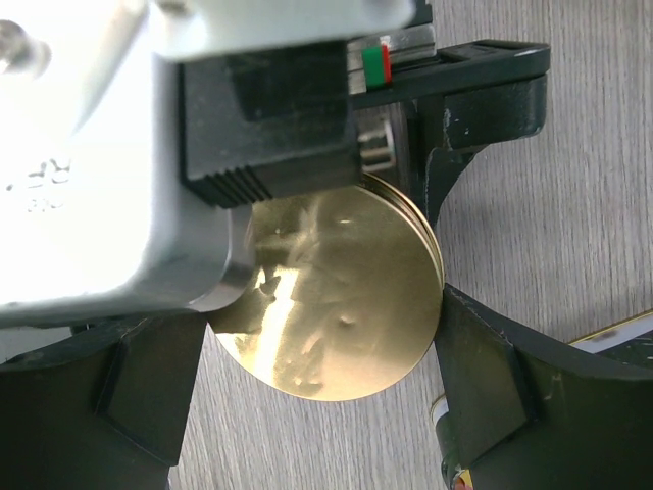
How far does the camera sit from the round gold lid? -> Around 4.9 inches
Lateral shift needed to align the end effector with the round gold lid? -> Right by 0.2 inches
